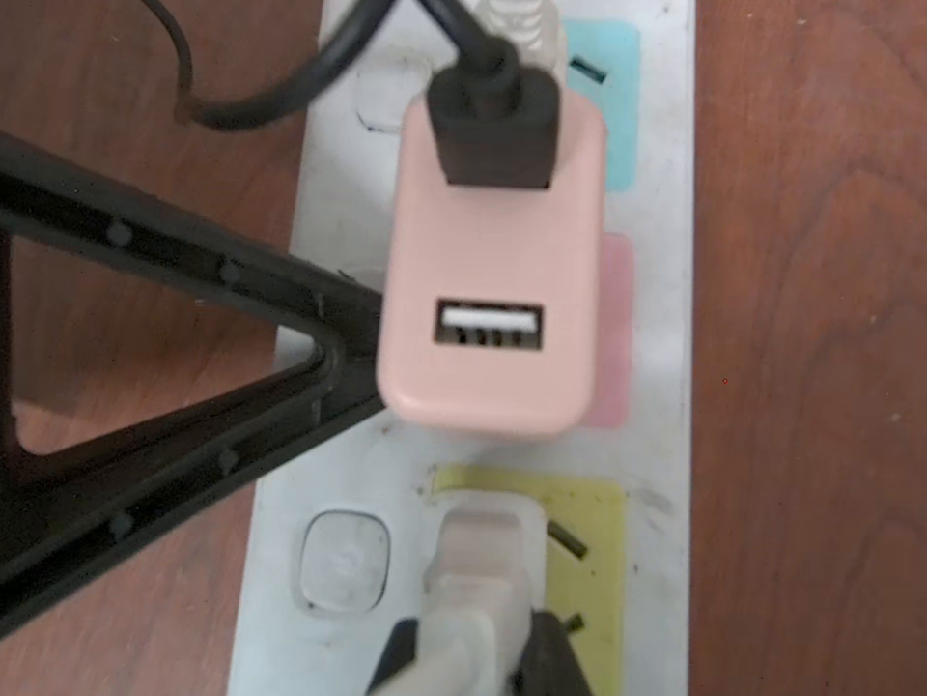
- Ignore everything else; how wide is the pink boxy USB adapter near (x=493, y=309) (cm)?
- 2.4 cm
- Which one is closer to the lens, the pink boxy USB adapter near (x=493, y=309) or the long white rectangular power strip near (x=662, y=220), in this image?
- The pink boxy USB adapter
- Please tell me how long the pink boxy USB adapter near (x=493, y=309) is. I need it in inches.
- 1.4 in
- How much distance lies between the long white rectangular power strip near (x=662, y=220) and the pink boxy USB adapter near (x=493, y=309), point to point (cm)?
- 6.2 cm
